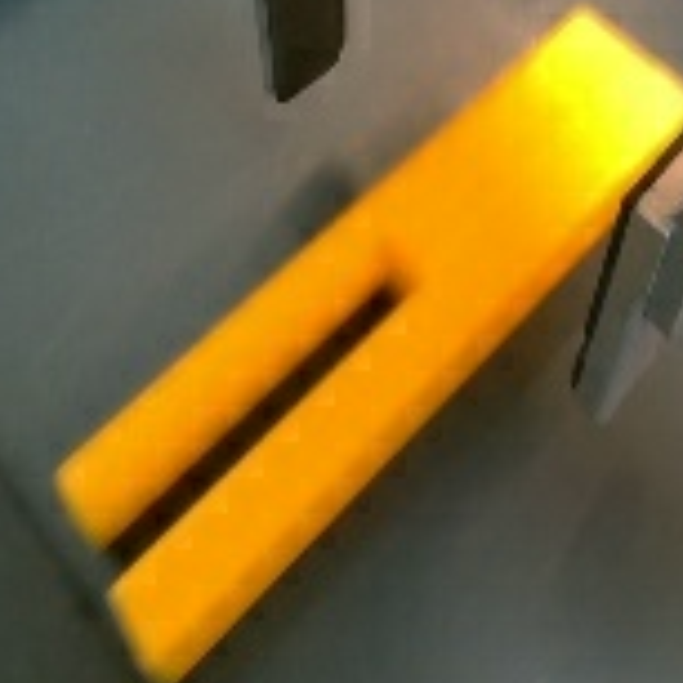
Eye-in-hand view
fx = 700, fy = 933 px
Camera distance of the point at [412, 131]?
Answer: 18.7cm
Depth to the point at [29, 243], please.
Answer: 18.3cm
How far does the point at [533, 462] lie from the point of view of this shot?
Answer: 14.3cm
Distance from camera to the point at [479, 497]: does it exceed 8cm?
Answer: yes
